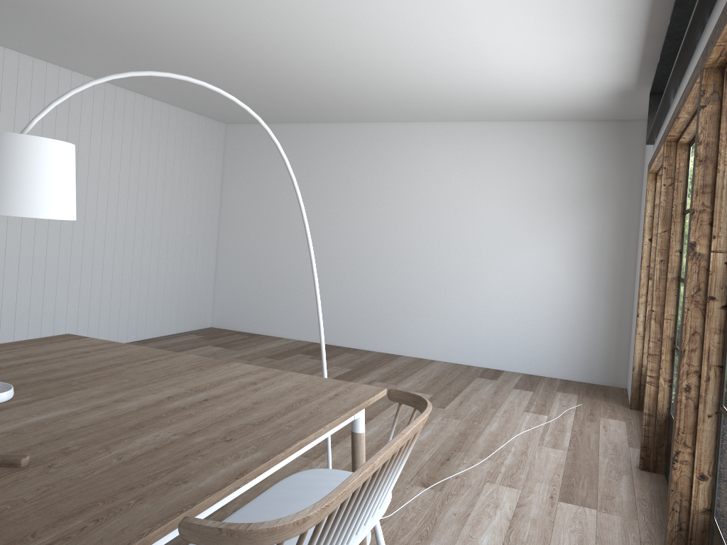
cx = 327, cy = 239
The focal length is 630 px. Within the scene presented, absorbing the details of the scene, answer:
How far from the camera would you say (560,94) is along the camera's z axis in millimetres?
5811

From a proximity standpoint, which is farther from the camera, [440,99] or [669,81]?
[440,99]

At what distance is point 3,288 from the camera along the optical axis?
567 centimetres

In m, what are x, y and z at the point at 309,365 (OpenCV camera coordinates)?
(-0.19, 1.35, 6.69)

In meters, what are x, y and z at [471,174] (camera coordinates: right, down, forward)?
(1.69, -0.76, 7.34)

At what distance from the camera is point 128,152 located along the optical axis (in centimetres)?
702

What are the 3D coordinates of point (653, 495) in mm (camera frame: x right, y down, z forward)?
(1928, 1515, 3699)

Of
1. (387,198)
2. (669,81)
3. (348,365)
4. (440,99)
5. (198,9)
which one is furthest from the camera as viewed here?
(387,198)

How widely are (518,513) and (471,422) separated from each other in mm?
1639

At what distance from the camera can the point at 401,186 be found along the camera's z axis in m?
7.68

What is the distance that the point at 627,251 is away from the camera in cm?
665

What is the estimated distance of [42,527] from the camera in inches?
51.4

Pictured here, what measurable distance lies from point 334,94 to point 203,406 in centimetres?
473

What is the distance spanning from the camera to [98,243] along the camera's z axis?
22.0 feet

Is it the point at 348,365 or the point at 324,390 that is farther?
the point at 348,365

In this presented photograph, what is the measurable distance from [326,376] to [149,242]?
16.4 feet

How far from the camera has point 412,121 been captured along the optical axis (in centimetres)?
764

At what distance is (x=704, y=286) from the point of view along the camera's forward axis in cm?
248

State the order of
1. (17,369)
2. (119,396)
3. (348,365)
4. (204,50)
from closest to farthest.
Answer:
(119,396) < (17,369) < (204,50) < (348,365)

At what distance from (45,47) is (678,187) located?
5.09 metres

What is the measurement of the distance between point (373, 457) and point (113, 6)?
3708 mm

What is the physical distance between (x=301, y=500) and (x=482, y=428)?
9.64 feet

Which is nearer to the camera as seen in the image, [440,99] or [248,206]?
[440,99]
